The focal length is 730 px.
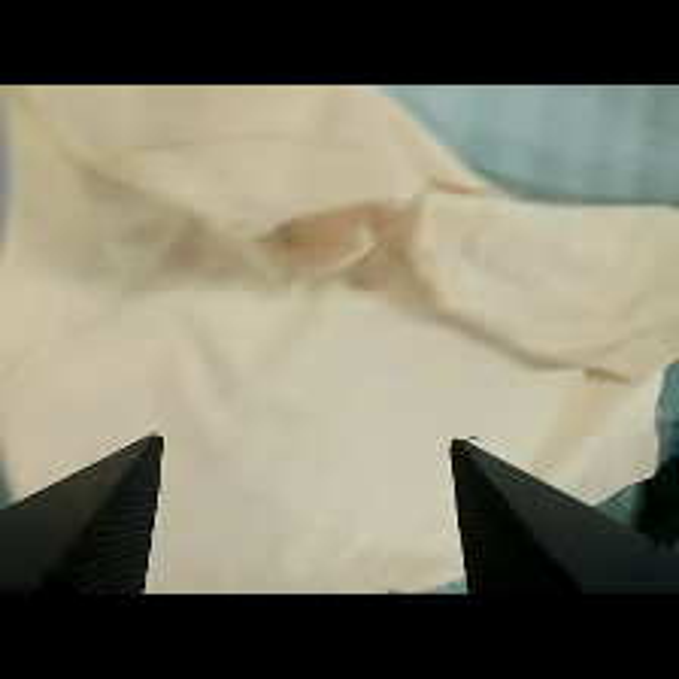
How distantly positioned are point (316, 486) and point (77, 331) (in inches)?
7.08

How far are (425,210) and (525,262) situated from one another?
0.389 ft

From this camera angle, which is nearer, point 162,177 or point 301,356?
point 162,177

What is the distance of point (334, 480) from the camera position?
1.425ft

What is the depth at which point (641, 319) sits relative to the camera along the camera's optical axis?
0.654 m

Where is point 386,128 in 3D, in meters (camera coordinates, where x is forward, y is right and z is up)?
(0.388, 0.037, 0.119)

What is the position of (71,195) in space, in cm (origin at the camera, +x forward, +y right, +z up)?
(28.8, -9.7, 6.2)

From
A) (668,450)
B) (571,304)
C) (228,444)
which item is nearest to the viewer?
(228,444)

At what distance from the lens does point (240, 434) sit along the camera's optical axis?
37.7 cm

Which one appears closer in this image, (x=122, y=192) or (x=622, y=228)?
(x=122, y=192)

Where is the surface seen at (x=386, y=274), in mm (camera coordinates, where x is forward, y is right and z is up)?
(420, 40, 44)

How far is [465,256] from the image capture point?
1.524 ft

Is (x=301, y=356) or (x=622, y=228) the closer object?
(x=301, y=356)

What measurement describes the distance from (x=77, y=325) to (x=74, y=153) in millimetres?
70

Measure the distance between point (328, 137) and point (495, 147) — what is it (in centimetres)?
14.0

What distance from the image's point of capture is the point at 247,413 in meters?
0.377

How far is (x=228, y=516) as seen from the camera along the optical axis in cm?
38.6

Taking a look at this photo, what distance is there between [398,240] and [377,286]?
2.9cm

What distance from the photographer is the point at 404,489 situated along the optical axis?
0.483m

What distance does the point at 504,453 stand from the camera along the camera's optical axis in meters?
0.556

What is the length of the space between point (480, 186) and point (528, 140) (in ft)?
0.171

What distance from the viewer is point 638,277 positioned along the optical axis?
2.067ft

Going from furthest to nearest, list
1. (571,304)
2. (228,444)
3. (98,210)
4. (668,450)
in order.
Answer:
(668,450), (571,304), (228,444), (98,210)
